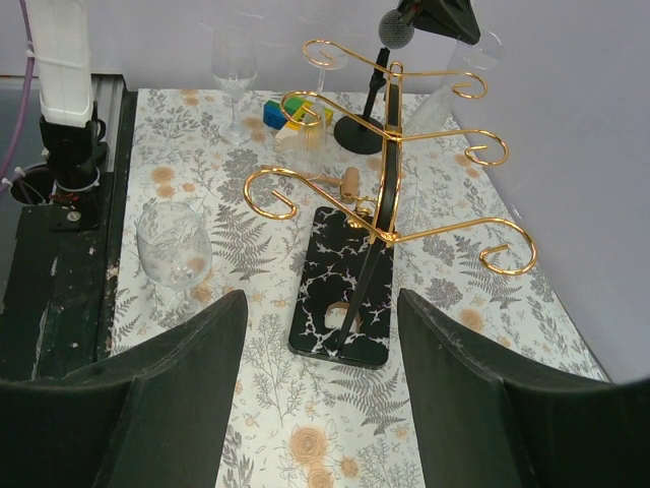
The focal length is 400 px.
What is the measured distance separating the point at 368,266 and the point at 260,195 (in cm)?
35.8

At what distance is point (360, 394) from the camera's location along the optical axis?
0.532 meters

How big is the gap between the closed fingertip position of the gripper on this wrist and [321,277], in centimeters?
45.8

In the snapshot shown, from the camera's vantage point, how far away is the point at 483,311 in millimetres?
641

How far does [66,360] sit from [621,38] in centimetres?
87.6

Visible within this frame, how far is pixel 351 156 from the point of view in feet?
2.652

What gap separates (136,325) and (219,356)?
19.24 inches

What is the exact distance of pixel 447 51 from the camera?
0.934m

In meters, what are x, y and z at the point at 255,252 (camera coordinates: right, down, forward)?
(-0.111, 0.007, 0.636)

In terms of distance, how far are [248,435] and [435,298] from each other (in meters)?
0.346

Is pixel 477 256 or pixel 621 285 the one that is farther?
pixel 477 256

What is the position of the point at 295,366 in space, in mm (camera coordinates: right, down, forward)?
(-41, 160, 540)

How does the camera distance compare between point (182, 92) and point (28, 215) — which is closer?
point (28, 215)

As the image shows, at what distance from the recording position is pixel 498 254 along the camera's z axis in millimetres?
717

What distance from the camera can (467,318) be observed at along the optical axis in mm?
629

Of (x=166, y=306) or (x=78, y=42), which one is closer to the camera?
(x=78, y=42)

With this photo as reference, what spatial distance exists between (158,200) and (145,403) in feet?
2.154

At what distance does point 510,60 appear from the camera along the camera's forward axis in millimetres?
769

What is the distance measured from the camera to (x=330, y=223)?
26.42 inches

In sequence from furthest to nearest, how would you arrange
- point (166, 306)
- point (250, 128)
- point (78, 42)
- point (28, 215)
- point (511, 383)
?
point (250, 128) > point (28, 215) > point (166, 306) > point (78, 42) > point (511, 383)

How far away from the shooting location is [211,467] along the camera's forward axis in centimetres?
10.5

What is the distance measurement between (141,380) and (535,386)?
0.065 metres

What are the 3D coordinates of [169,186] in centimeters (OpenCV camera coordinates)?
(-27.0, -10.7, 68.7)

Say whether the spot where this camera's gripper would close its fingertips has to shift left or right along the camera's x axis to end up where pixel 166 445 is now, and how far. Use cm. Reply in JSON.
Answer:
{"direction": "left", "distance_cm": 2.9}

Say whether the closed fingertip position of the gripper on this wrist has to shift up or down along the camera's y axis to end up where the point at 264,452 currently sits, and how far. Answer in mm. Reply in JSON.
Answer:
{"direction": "down", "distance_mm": 224}

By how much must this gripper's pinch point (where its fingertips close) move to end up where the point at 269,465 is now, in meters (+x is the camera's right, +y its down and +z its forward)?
(-0.064, 0.236, 0.317)

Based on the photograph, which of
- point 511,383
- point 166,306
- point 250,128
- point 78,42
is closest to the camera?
point 511,383
